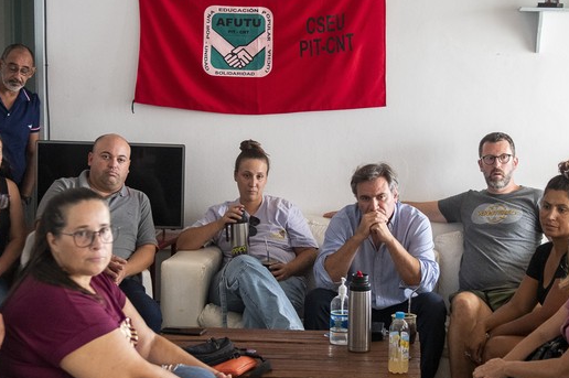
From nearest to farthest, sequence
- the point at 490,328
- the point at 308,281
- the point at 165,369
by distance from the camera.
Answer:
the point at 165,369, the point at 490,328, the point at 308,281

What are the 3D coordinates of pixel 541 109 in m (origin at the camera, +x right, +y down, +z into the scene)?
(1.31, -0.40, 4.89)

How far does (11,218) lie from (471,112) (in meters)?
2.32

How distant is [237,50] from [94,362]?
3.01 m

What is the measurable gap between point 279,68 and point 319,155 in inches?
20.0

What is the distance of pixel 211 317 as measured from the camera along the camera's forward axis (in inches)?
172

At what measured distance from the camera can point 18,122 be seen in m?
5.12

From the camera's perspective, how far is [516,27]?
16.0ft

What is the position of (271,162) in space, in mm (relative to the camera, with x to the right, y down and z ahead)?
(-68, -142, 5199)

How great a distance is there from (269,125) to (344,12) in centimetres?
71

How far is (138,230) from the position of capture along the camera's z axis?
471 cm

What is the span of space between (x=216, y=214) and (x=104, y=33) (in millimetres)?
1264

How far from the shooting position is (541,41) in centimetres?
485

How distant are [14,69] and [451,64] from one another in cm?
225

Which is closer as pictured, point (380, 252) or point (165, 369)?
point (165, 369)

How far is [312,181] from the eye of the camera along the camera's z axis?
515cm

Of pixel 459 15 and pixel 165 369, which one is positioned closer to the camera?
pixel 165 369

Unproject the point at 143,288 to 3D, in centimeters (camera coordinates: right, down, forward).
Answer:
(-65, 46, 453)

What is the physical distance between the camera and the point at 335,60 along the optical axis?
508 cm

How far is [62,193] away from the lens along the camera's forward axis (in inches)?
101

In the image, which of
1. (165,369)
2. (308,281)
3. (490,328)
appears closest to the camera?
(165,369)

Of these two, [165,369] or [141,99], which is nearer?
[165,369]

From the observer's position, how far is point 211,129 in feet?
17.2
